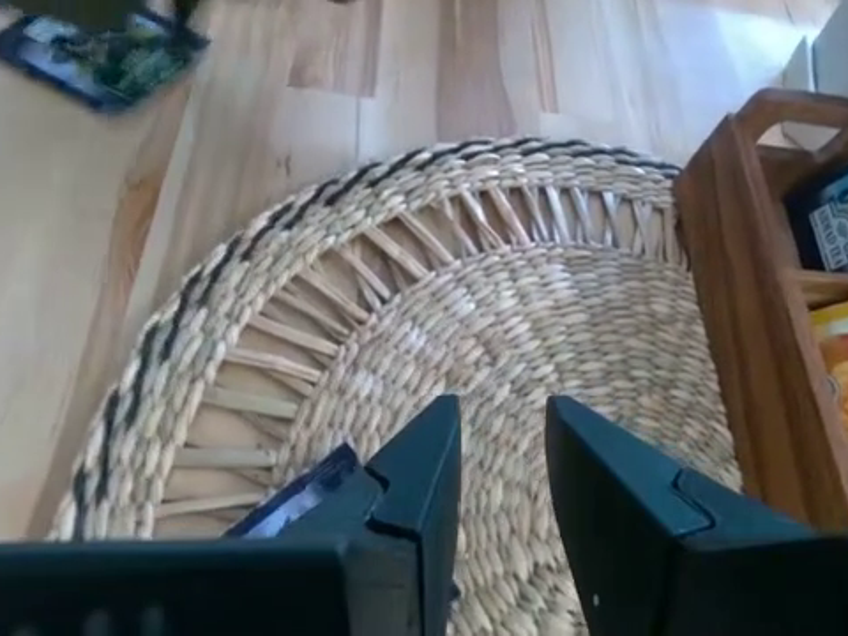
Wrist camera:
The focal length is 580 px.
Q: How much does the wrist need to advance for the fingertips to be even with the wooden box seen at (758, 336)?
A: around 11.5cm
Q: The gripper must shift which way to line up with the wooden box seen at (758, 336), left or right?
A: right
